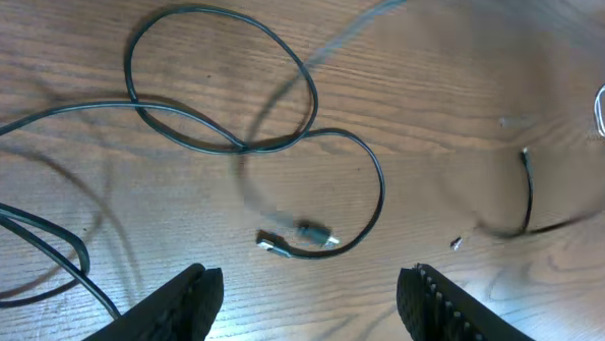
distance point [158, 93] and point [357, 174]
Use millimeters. 213 mm.
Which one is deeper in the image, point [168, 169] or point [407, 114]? Point [407, 114].
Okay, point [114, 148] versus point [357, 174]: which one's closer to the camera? Point [114, 148].
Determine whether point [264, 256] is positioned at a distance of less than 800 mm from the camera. Yes.
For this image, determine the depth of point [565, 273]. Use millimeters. 581 mm.
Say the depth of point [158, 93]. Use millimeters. 274 mm.
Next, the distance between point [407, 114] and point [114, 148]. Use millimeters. 311 mm.
